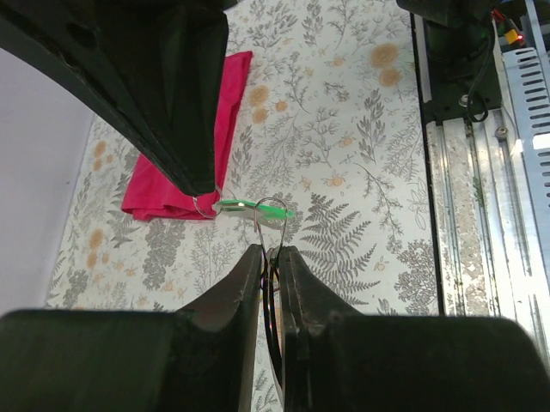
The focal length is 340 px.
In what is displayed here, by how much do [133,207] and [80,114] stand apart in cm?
38.4

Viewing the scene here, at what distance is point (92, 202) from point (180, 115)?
640 millimetres

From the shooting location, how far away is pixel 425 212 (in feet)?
1.237

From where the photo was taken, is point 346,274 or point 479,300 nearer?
point 479,300

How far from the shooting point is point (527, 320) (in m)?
0.307

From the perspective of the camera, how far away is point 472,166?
1.212 feet

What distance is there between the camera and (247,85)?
574 millimetres

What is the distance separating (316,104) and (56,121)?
0.606 metres

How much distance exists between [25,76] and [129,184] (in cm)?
36.0

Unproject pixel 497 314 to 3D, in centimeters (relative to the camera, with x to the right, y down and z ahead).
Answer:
(21.2, 10.0, 31.8)

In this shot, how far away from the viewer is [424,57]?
1.429ft

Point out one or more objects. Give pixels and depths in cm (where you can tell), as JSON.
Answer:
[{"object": "red cloth", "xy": [163, 184]}, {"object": "green key", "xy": [245, 204]}, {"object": "thin silver keyring", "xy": [275, 199]}, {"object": "metal rail", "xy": [481, 215], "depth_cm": 35.0}]

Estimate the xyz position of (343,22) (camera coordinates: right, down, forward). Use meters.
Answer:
(0.103, -0.294, 0.518)

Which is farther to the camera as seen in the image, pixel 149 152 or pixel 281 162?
pixel 281 162

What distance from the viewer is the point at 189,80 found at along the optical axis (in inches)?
5.67

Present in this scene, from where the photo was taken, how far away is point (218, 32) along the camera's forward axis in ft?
0.476

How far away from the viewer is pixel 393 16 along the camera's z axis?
0.479m

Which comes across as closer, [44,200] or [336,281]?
[336,281]
